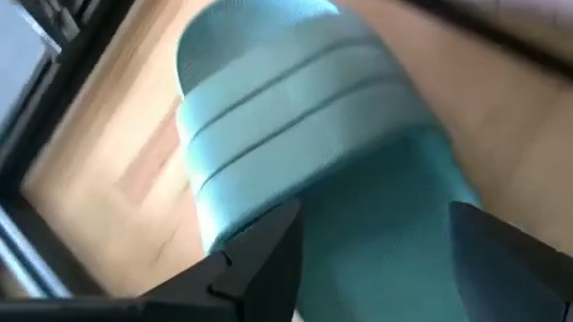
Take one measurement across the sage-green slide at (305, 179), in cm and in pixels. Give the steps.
Real size ~ 10.6 cm
Endpoints: (190, 184), (460, 174)
Size in the image = sqrt((460 - 190)**2 + (184 - 174)**2) = 270 px
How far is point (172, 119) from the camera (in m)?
0.236
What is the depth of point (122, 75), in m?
0.256
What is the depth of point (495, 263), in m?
0.079
